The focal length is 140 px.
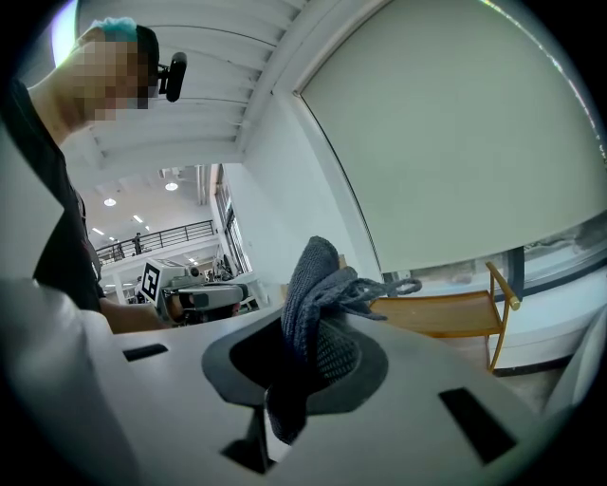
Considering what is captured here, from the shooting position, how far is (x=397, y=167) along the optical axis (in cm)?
72.8

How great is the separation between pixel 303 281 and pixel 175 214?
8.197 metres

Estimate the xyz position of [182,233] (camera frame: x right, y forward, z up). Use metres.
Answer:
(-5.612, 5.702, 0.272)

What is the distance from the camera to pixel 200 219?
20.701 feet

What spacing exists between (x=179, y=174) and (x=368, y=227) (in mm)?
7727

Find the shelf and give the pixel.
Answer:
(446,308)

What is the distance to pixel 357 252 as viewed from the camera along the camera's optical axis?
2.874ft

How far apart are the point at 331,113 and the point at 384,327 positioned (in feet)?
4.716

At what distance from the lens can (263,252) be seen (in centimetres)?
216.5

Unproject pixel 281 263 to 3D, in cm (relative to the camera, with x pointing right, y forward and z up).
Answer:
(-23.7, 176.8, -31.1)

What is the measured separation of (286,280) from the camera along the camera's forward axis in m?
1.759

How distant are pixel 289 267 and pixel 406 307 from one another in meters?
1.215

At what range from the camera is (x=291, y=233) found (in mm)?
1424

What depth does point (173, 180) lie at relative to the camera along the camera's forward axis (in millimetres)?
5119

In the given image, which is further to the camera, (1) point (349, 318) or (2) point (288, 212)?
(2) point (288, 212)

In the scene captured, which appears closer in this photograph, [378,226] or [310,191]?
[378,226]

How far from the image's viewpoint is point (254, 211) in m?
2.079

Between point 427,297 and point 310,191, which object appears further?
point 310,191
